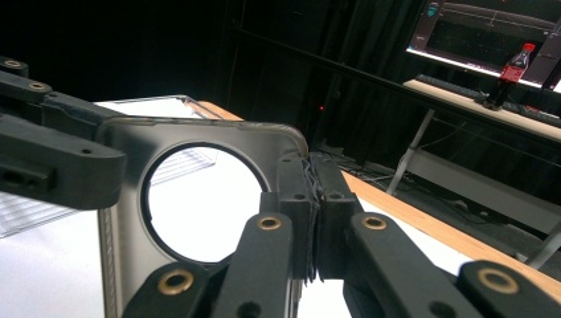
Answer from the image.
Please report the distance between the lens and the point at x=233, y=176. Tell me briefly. Its depth is about 416 mm.
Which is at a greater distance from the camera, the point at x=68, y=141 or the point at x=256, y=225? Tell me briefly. That's the point at x=68, y=141.
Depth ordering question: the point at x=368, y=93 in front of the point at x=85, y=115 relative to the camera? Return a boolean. False
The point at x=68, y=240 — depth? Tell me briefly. Close to 260 mm.
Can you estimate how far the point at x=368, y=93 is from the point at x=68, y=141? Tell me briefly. It comes to 2110 mm.
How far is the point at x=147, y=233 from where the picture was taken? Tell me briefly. I'd say 119 mm.
